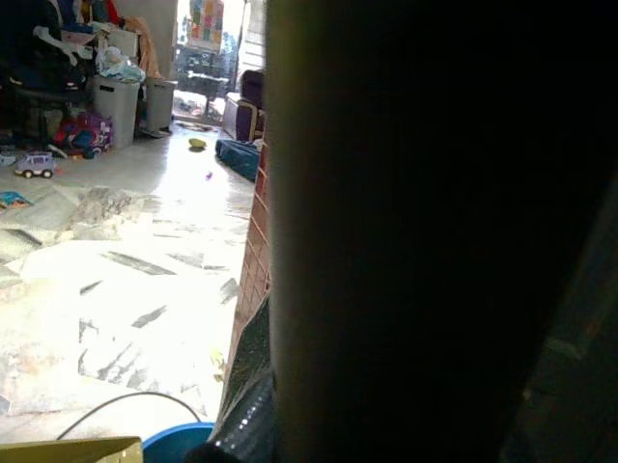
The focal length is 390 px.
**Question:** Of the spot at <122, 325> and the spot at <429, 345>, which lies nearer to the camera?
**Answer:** The spot at <429, 345>

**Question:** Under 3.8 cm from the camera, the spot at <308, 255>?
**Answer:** No

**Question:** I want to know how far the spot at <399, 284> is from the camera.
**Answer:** 7.0 cm

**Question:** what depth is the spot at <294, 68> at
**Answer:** 6.6 cm

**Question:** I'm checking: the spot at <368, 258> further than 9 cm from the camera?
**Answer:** No

